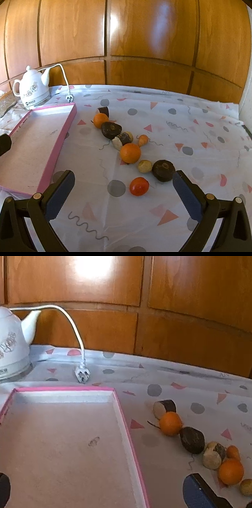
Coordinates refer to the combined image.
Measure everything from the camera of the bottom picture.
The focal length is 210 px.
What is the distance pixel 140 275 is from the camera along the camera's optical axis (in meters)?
0.483

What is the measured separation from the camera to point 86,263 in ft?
1.527

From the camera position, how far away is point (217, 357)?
57.6cm

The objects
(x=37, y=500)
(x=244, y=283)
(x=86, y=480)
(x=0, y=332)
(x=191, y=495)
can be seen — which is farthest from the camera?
(x=244, y=283)

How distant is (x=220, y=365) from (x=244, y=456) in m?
0.337

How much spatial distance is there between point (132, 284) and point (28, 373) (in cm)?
34.7

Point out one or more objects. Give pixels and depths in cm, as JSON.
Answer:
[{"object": "shallow pink-rimmed tray", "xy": [69, 475], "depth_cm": 22.4}, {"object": "white floral kettle", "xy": [0, 346], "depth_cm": 37.8}]

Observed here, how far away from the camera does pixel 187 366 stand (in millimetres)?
570

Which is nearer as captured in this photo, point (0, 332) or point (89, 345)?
point (0, 332)

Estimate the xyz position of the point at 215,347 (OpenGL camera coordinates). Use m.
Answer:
(0.264, 0.107, -0.564)

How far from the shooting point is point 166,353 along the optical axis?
0.577 meters

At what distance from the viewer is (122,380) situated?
18.97 inches

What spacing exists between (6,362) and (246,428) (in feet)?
1.769

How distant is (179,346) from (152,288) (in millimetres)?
174

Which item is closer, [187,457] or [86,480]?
[86,480]

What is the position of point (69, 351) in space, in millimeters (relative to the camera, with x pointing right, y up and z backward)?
(-146, 83, -527)

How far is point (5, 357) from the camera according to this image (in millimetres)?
393

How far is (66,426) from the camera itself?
1.005 feet
